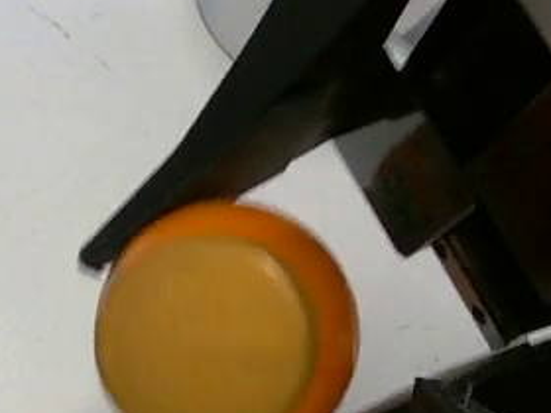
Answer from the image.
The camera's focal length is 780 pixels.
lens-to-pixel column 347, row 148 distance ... 0.22m
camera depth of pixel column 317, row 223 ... 0.58m
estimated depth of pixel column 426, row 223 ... 0.20m
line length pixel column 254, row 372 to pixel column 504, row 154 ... 0.07m
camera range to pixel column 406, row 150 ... 0.19m
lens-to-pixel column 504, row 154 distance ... 0.16m
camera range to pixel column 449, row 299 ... 0.62m
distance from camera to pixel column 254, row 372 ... 0.14m
